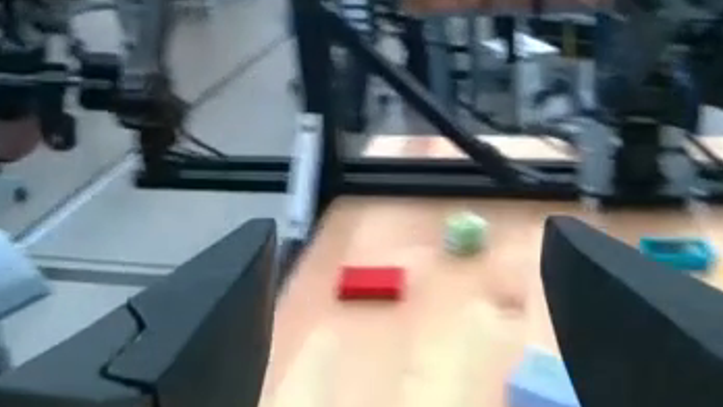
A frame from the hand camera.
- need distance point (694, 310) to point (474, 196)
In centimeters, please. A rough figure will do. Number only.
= 74
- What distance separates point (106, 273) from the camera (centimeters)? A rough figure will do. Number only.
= 236
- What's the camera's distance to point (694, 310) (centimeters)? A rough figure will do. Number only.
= 7
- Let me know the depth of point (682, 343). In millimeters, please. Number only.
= 71
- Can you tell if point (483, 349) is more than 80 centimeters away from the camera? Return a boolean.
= false
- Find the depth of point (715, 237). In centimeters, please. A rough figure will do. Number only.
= 68
